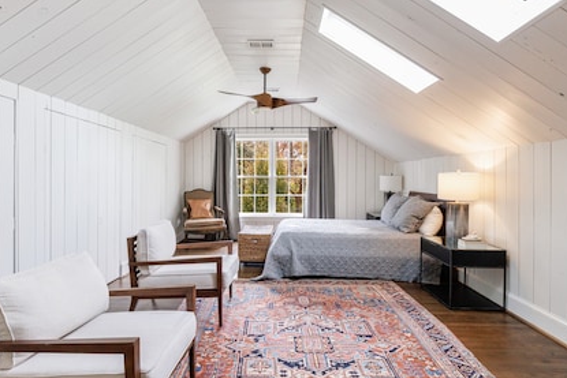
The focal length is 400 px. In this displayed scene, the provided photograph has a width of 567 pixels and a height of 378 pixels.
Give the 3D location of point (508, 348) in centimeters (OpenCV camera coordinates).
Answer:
(154, 109, 276)

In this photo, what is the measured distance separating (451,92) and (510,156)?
37.7 inches

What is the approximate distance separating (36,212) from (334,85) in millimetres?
3361

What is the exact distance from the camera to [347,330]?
9.94 ft

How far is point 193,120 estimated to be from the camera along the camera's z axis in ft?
21.0

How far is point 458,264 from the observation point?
3.51 meters

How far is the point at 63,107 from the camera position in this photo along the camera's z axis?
140 inches

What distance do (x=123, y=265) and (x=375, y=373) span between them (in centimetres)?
362

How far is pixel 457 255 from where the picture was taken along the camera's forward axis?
353cm

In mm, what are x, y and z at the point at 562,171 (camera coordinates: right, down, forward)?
(1998, -126, 2904)

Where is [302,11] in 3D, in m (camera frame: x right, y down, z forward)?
(0.16, -1.47, 3.34)

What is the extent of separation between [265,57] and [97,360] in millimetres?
3772

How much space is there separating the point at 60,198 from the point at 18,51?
4.55 ft

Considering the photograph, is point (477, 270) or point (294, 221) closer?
point (477, 270)

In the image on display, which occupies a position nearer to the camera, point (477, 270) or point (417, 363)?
point (417, 363)

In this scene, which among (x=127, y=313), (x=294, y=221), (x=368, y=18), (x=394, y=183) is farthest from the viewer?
(x=394, y=183)

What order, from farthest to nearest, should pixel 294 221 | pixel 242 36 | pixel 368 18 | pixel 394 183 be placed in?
pixel 394 183, pixel 294 221, pixel 242 36, pixel 368 18

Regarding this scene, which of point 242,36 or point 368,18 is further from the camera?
point 242,36

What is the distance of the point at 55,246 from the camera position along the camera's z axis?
344cm

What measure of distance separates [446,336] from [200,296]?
6.14 feet

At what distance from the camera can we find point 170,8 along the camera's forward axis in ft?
10.1

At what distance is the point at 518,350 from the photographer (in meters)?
2.73

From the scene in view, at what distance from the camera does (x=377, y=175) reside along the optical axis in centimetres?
747
